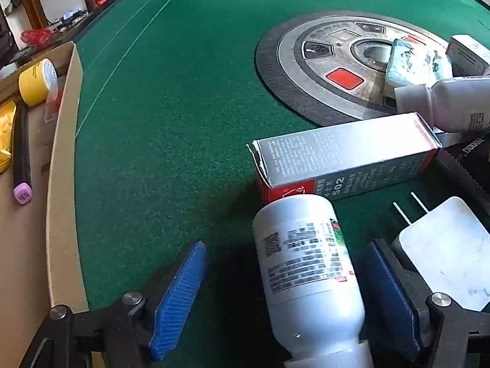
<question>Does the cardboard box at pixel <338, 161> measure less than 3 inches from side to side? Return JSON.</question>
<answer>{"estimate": true}</answer>
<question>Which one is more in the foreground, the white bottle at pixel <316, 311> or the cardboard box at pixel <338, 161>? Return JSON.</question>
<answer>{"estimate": "white bottle"}</answer>
